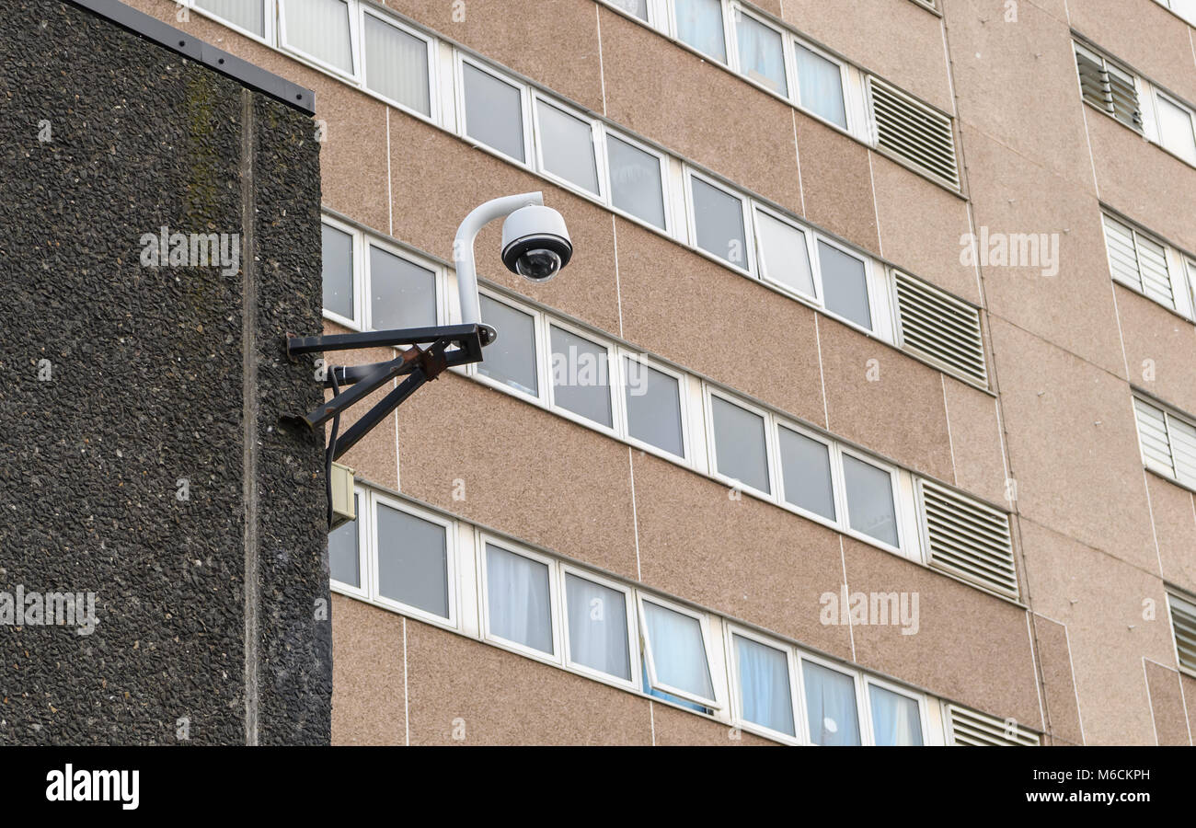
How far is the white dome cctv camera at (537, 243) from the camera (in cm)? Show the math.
Edges: (537, 205), (537, 281)
True span ≈ 31.4 cm
Apparent span = 281 - 205 = 76 px
Focal length ≈ 4110 px
Distance from the camera = focal length × true span / apparent span = 4110 × 31.4 / 76 = 1698.1 cm
